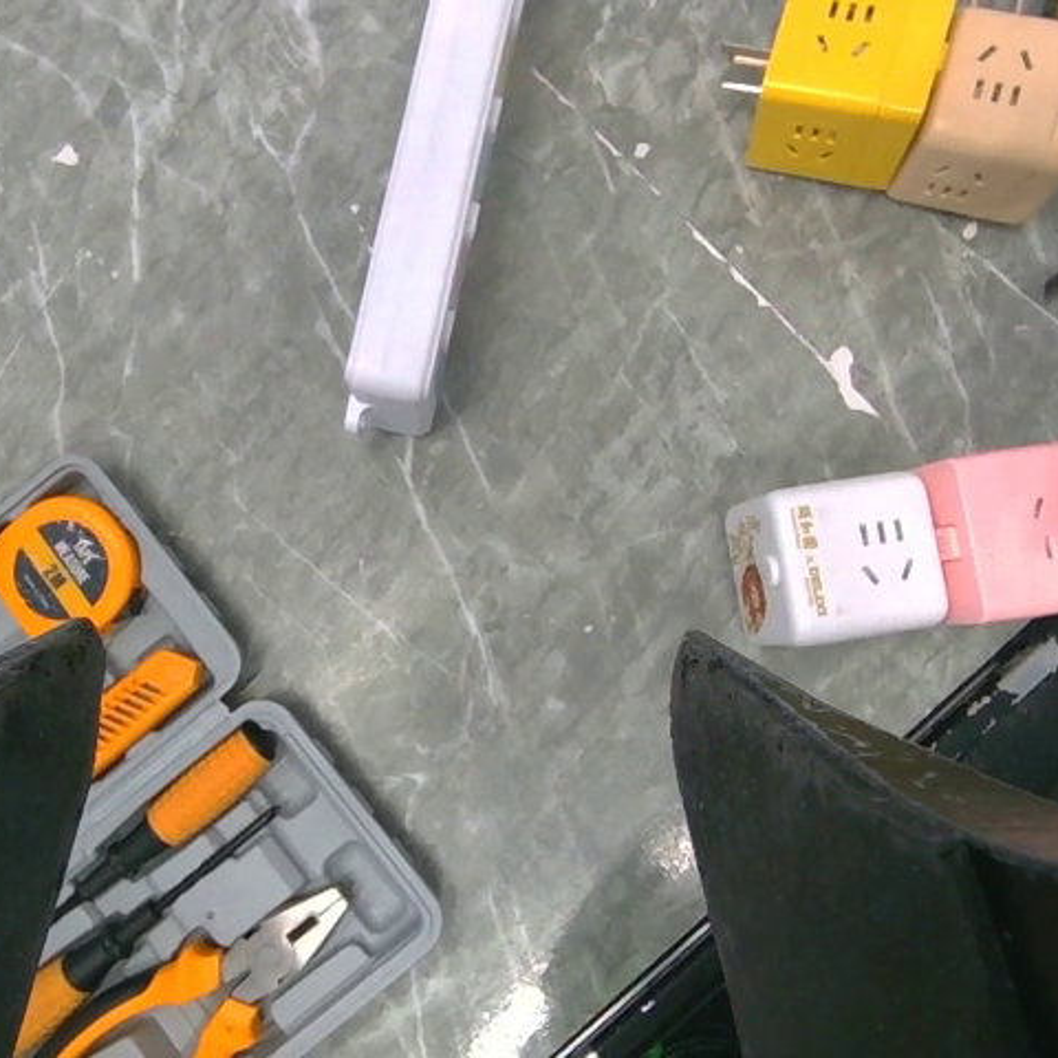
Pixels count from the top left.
1. On a mirror-reversed display of this view, which side of the long white power strip would the tape measure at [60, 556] show up on, right or left?
right
2. Looking at this photo, which side of the long white power strip holds the tape measure, left or right?
left
